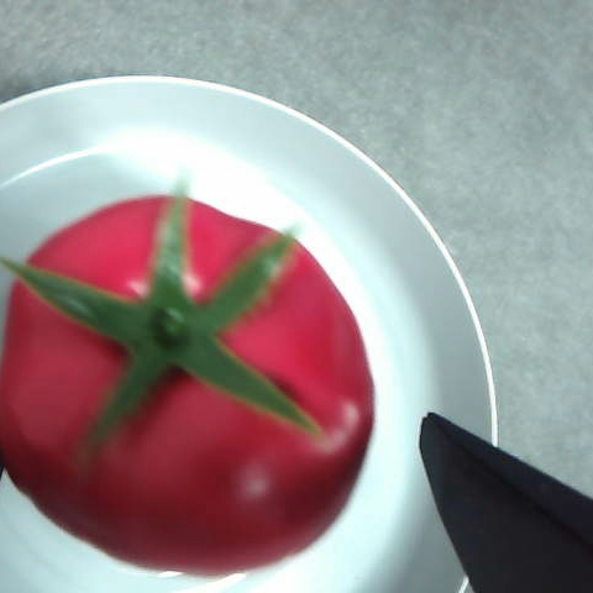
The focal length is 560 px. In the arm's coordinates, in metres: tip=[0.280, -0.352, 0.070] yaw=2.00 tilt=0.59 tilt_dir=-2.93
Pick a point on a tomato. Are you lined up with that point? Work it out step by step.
Tomato: at (183, 395)
Where the gripper would land: (220, 431)
Error right in the picture ≈ -0.010 m
Error up in the picture ≈ 0.006 m
Picture right, in the arm's axes = (cos(yaw), sin(yaw)) = (cos(2.00), sin(2.00)) = (-0.416, 0.909)
Picture up, in the arm's axes = (-sin(yaw), cos(yaw)) = (-0.909, -0.416)
Move = error right · picture right + error up · picture up = -0.010 · (-0.416, 0.909) + 0.006 · (-0.909, -0.416) = (-0.001, -0.012) m
Goal = tip + move = (0.280, -0.352) + (-0.001, -0.012) = (0.279, -0.364) m
Length of the move = √((-0.001)² + (-0.012)²) = 0.012 m
Lined up (within 0.02 m)? 0.012 < 0.02, so yes
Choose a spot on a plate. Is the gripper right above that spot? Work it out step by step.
Plate: at (404, 247)
Where the gripper would land: (220, 431)
Error right in the picture ≈ 0.063 m
Error up in the picture ≈ 0.055 m
Picture right, in the arm's axes = (cos(yaw), sin(yaw)) = (cos(2.00), sin(2.00)) = (-0.416, 0.909)
Picture up, in the arm's axes = (-sin(yaw), cos(yaw)) = (-0.909, -0.416)
Move = error right · picture right + error up · picture up = 0.063 · (-0.416, 0.909) + 0.055 · (-0.909, -0.416) = (-0.076, 0.034) m
Goal = tip + move = (0.280, -0.352) + (-0.076, 0.034) = (0.204, -0.318) m
Length of the move = √((-0.076)² + 0.034²) = 0.083 m
Lined up (within 0.02 m)? 0.083 ≥ 0.02, so no
